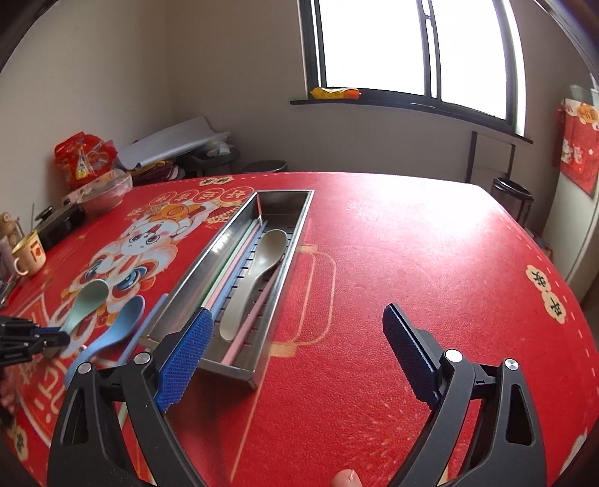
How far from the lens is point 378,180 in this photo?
0.48 metres

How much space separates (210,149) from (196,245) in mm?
912

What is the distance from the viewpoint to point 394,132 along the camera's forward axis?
1031mm

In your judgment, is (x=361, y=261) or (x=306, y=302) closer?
(x=306, y=302)

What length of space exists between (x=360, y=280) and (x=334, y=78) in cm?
128.4

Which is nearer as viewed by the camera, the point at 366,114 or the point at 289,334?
the point at 289,334

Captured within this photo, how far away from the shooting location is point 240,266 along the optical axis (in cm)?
26.5

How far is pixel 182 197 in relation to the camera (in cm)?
49.1

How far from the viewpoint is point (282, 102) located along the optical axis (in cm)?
105.8

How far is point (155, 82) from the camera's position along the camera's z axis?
3.004 feet

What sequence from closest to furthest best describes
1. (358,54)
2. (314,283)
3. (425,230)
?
(314,283)
(425,230)
(358,54)

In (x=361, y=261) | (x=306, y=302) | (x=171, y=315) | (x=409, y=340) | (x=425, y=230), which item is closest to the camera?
(x=409, y=340)

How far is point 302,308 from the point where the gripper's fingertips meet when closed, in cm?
8.3

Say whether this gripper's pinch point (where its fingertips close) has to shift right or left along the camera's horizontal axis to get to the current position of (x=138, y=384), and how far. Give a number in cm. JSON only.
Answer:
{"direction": "left", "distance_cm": 5.2}

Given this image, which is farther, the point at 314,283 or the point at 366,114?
the point at 366,114

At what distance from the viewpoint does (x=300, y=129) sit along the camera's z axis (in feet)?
3.70

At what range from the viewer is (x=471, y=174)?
40.20 inches

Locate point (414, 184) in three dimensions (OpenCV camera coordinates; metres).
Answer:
(0.269, -0.144, 0.457)

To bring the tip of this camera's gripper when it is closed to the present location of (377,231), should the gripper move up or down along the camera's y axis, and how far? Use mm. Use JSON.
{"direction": "up", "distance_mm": 61}

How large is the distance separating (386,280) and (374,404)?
133 mm

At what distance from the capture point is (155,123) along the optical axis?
102.9cm

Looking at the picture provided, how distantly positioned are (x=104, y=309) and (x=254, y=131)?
121.7cm

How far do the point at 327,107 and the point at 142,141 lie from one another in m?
0.96

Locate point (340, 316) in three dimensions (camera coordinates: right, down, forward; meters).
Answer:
(0.041, 0.060, 0.198)

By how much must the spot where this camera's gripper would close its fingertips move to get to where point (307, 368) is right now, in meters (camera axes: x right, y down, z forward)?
(0.008, 0.054, 0.031)

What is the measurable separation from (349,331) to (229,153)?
3.556 ft

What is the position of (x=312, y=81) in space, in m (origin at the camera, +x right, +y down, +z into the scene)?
(0.090, -0.911, 1.015)
